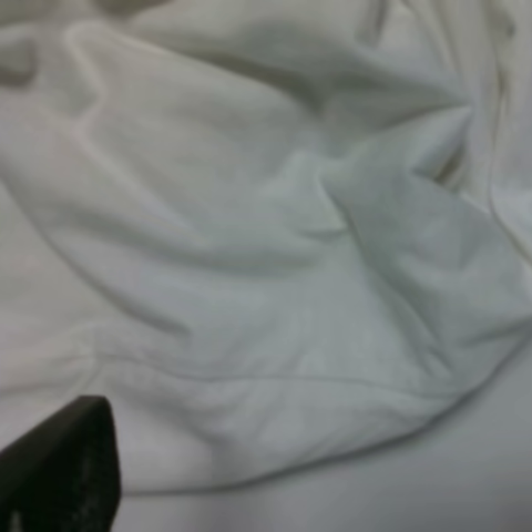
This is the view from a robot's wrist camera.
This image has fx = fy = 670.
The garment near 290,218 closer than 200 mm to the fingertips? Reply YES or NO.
YES
